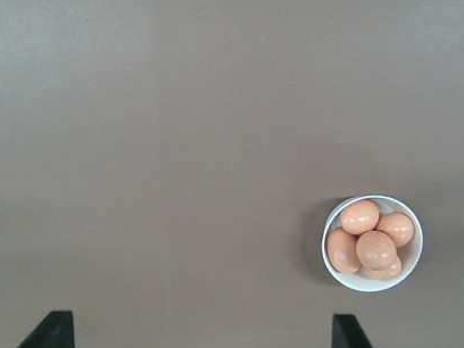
[request] Starting at the gripper's fingertips, how far do you go along each camera axis (x right, y down, z forward) to get to the egg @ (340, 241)? Answer in mm as x, y, z.
[reply] [133, 32, 351]
